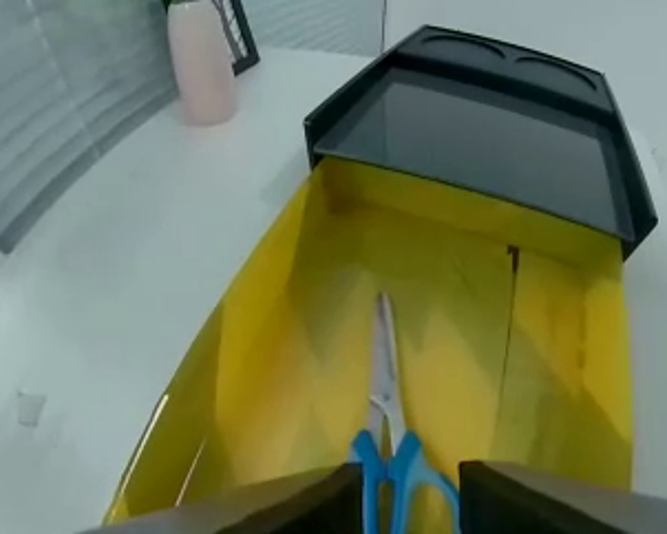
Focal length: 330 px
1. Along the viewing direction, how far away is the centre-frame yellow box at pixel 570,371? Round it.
Its depth is about 15 centimetres.
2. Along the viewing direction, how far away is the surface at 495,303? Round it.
Its depth is about 19 centimetres.
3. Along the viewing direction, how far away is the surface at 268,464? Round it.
Its depth is about 15 centimetres.
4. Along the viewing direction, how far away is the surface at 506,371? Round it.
Its depth is about 16 centimetres.
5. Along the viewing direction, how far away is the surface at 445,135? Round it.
Its depth is about 21 centimetres.
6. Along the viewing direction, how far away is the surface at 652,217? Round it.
Its depth is about 12 centimetres.
